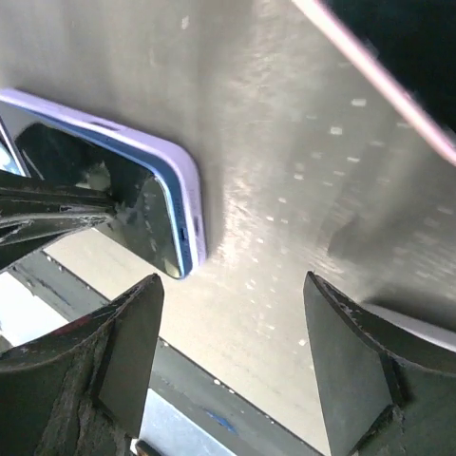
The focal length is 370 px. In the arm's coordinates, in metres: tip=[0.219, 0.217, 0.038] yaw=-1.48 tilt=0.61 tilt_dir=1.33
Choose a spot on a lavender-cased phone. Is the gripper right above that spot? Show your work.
Lavender-cased phone: pixel (172, 166)
Spot straight below the gripper: (270, 242)
Error right in the picture ≈ -0.043 m
Error up in the picture ≈ 0.030 m
Picture right, in the arm's axes = (cos(yaw), sin(yaw)) = (cos(-1.48), sin(-1.48)) = (0.091, -0.996)
Picture up, in the arm's axes = (-sin(yaw), cos(yaw)) = (0.996, 0.091)
Move = error right × picture right + error up × picture up = -0.043 × (0.091, -0.996) + 0.030 × (0.996, 0.091) = (0.026, 0.046) m
New position = tip + move = (0.219, 0.217) + (0.026, 0.046) = (0.245, 0.263) m
Distance to move = √(0.026² + 0.046²) = 0.053 m
Lined up (within 0.02 m)? 0.053 ≥ 0.02, so no
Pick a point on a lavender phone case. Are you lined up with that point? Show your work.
Lavender phone case: pixel (160, 151)
Spot straight below the gripper: (270, 242)
Error right in the picture ≈ -0.051 m
Error up in the picture ≈ 0.035 m
Picture right, in the arm's axes = (cos(yaw), sin(yaw)) = (cos(-1.48), sin(-1.48)) = (0.091, -0.996)
Picture up, in the arm's axes = (-sin(yaw), cos(yaw)) = (0.996, 0.091)
Move = error right × picture right + error up × picture up = -0.051 × (0.091, -0.996) + 0.035 × (0.996, 0.091) = (0.030, 0.054) m
New position = tip + move = (0.219, 0.217) + (0.030, 0.054) = (0.249, 0.271) m
Distance to move = √(0.030² + 0.054²) = 0.062 m
Lined up (within 0.02 m)? 0.062 ≥ 0.02, so no
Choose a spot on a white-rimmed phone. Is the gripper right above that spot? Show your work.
White-rimmed phone: pixel (60, 144)
Spot straight below the gripper: (270, 242)
Error right in the picture ≈ -0.121 m
Error up in the picture ≈ 0.020 m
Picture right, in the arm's axes = (cos(yaw), sin(yaw)) = (cos(-1.48), sin(-1.48)) = (0.091, -0.996)
Picture up, in the arm's axes = (-sin(yaw), cos(yaw)) = (0.996, 0.091)
Move = error right × picture right + error up × picture up = -0.121 × (0.091, -0.996) + 0.020 × (0.996, 0.091) = (0.009, 0.122) m
New position = tip + move = (0.219, 0.217) + (0.009, 0.122) = (0.228, 0.339) m
Distance to move = √(0.009² + 0.122²) = 0.122 m
Lined up (within 0.02 m)? 0.122 ≥ 0.02, so no
